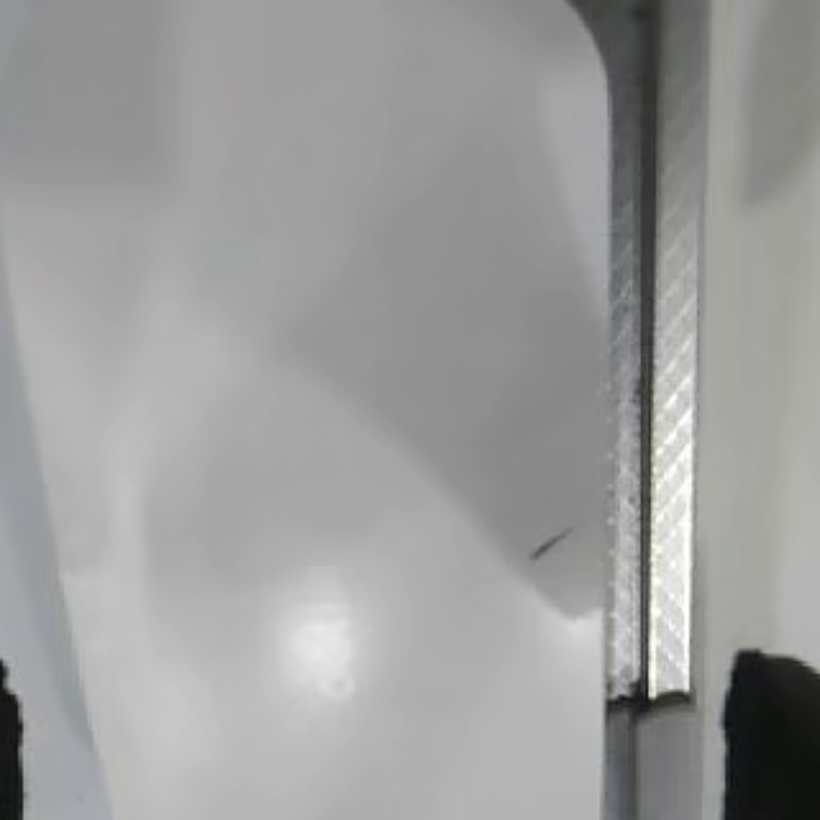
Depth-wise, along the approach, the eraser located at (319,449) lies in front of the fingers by 2.2 cm.
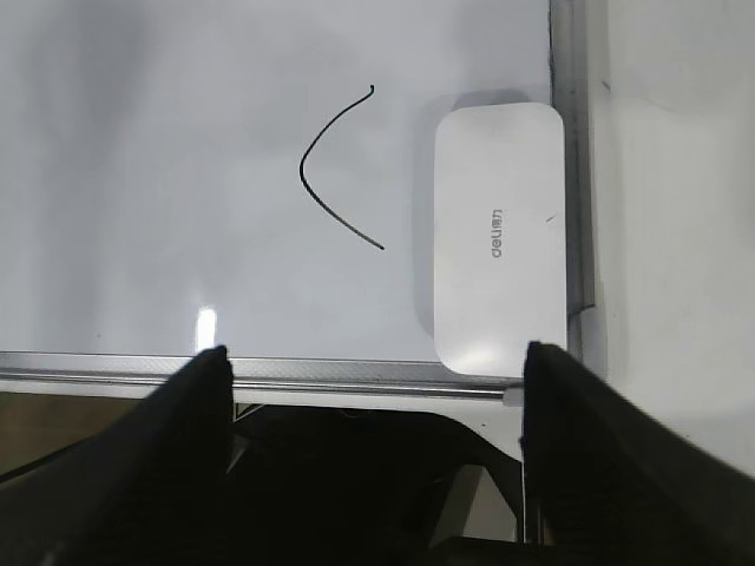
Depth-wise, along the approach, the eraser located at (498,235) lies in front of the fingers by 14.7 cm.
